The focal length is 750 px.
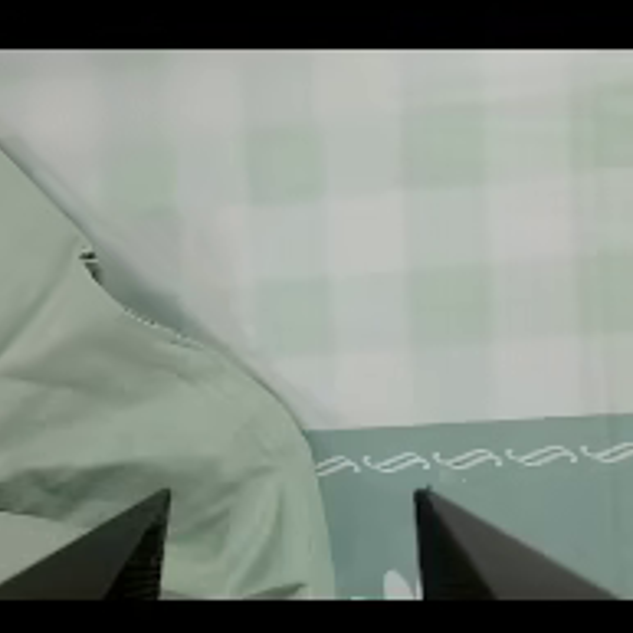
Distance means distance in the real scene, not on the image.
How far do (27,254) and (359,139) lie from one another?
0.613ft

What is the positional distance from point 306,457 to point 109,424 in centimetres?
10.9

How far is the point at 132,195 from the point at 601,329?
0.808 feet

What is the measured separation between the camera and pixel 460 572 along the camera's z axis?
161mm

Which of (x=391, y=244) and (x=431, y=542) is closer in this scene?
(x=431, y=542)

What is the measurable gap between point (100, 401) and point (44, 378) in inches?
1.33

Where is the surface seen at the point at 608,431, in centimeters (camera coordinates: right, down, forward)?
(13.9, 5.5, 36.3)

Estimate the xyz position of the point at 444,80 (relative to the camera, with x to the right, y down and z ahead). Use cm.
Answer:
(6.3, -11.6, 38.3)

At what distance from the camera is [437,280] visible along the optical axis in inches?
14.87

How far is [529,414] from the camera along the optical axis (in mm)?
369

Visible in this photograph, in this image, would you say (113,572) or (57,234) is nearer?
(113,572)

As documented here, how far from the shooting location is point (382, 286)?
38.1 centimetres

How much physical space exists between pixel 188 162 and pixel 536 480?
23.8 centimetres

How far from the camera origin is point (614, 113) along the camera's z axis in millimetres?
372

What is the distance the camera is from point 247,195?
39.2 cm

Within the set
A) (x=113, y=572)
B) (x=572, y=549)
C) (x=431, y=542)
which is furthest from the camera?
(x=572, y=549)

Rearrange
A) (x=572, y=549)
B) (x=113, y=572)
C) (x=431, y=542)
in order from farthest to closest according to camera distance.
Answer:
(x=572, y=549)
(x=431, y=542)
(x=113, y=572)

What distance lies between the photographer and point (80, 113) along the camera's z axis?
15.97 inches

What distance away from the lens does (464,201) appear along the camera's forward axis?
0.38 m

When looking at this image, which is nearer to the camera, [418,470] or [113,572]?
[113,572]

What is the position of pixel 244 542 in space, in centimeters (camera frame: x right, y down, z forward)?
(-3.3, 10.5, 34.3)

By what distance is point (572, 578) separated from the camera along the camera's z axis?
0.459ft

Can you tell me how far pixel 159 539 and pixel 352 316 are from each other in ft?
0.72
